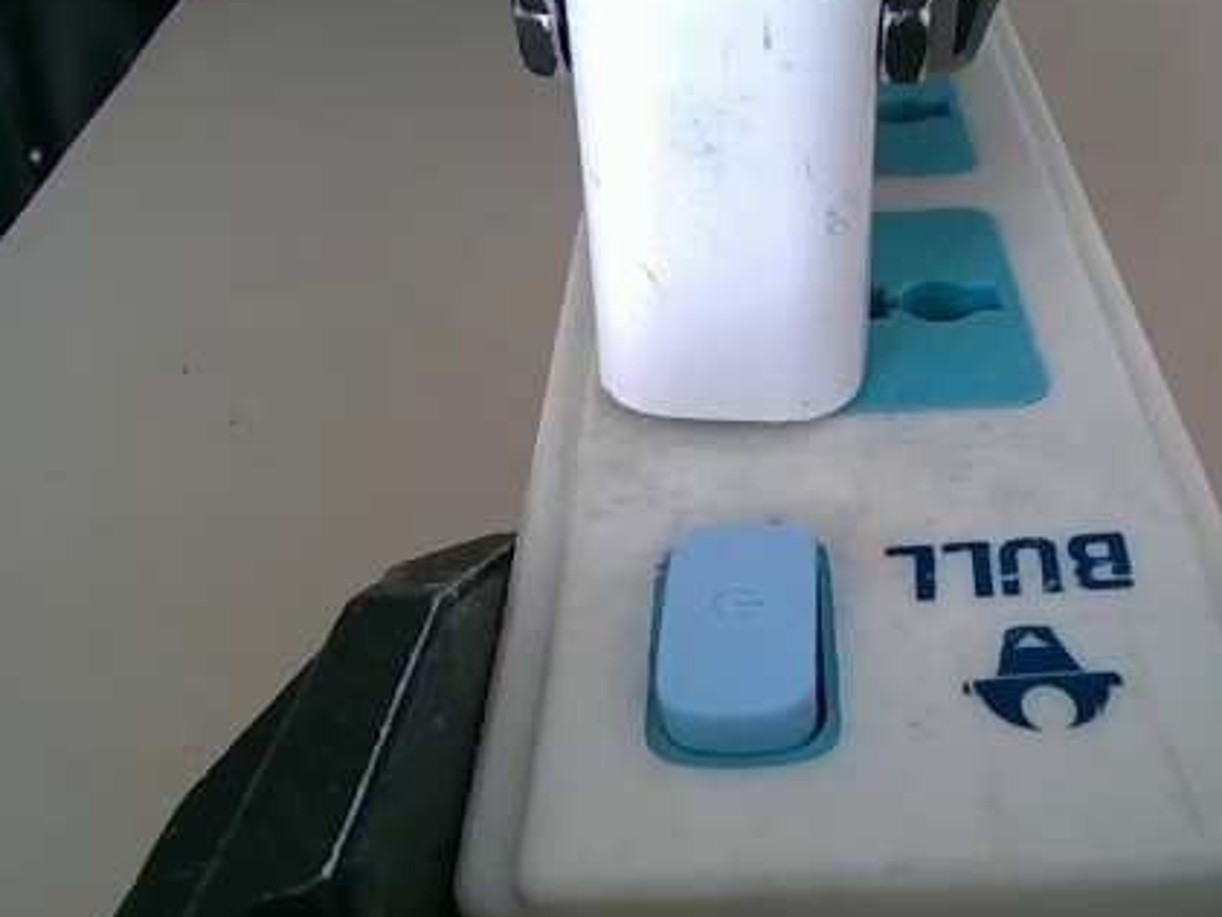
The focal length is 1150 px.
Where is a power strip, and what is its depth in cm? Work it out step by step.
Position in the image: (1020, 639)
Edge pixels: (472, 809), (1212, 495)
Apparent size = √((1212 − 472)² + (809 − 495)²) = 804 px
Real size ≈ 5.9 cm
Depth = focal length × real size / apparent size = 1150 × 5.9 / 804 = 8.4 cm
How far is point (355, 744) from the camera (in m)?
0.065
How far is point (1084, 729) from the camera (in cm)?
7.4
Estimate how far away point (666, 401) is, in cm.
9.4
